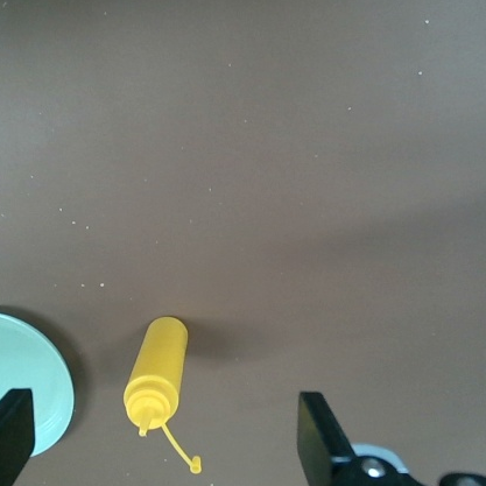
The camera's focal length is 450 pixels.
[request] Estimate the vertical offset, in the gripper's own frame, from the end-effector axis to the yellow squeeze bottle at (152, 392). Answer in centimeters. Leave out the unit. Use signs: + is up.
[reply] -9.6
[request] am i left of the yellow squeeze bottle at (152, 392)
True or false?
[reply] False.
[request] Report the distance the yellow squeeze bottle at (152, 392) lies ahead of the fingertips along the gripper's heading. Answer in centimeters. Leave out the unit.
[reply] 20.7
